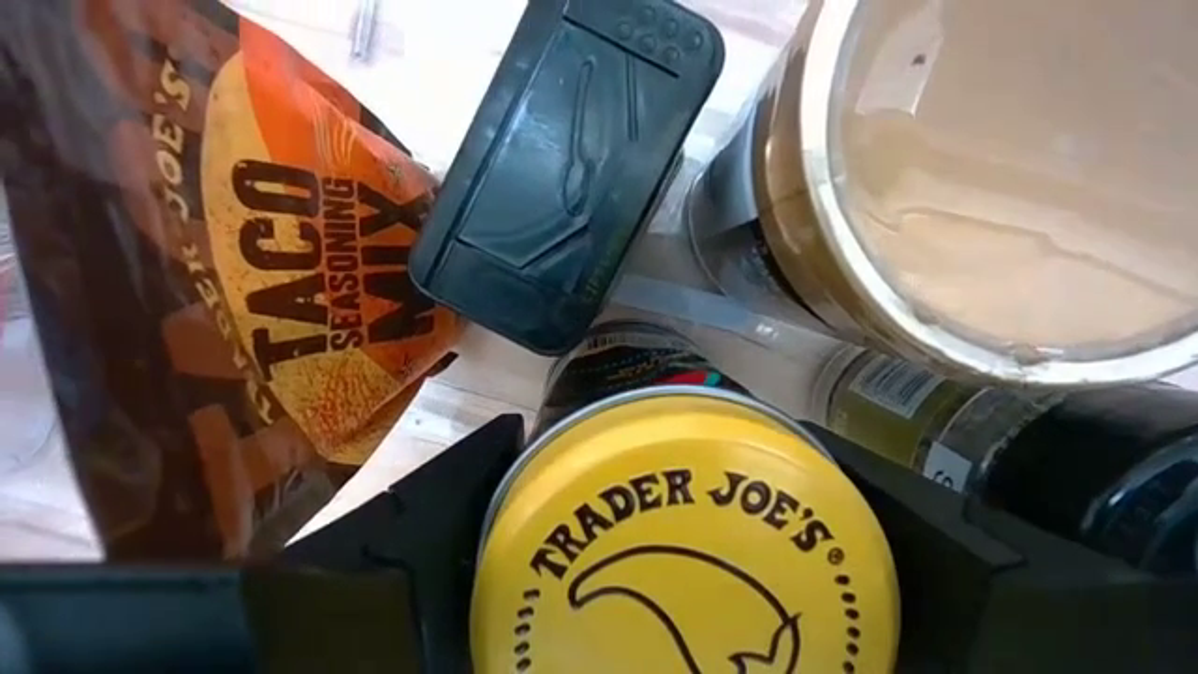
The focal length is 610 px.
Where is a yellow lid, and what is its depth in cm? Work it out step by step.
Pixel: (684, 564)
Edge pixels: (489, 530), (880, 530)
Size in the image = 880 - 489 = 391 px
Real size ~ 4.3 cm
Depth = focal length * real size / size in the image = 610 * 4.3 / 391 = 6.7 cm
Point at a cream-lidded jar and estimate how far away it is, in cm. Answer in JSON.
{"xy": [1011, 171], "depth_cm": 6.3}
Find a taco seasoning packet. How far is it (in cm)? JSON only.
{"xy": [283, 281], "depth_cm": 9.9}
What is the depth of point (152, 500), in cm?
6.3
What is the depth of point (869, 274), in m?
0.064
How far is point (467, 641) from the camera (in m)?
0.074
